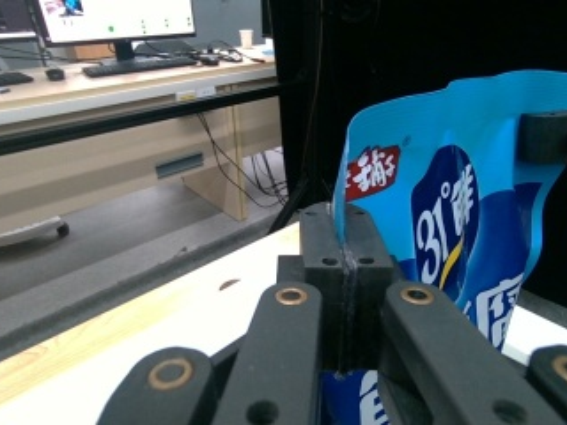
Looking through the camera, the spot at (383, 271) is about 8.0 cm away.
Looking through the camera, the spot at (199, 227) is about 189.3 cm away.
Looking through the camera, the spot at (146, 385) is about 5.4 cm away.
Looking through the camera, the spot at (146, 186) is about 156.2 cm away.
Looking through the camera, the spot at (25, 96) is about 120.1 cm away.
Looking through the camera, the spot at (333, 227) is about 10.4 cm away.
